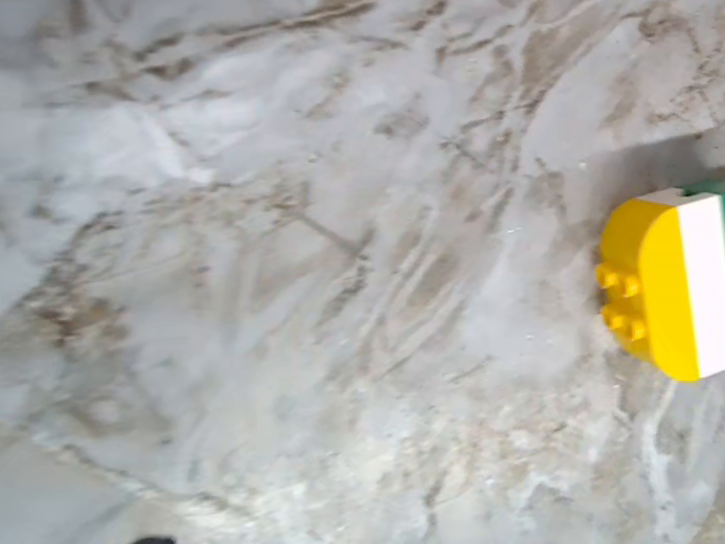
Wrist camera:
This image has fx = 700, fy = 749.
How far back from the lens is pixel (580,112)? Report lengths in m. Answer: Roughly 0.263 m.
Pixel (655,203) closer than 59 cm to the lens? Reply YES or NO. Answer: YES
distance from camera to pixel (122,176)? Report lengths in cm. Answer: Maybe 24.3 cm.
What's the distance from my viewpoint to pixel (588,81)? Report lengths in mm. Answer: 261 mm or so.
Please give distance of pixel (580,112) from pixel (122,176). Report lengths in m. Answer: roughly 0.163 m
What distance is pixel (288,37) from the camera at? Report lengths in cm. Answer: I'd say 24.2 cm.
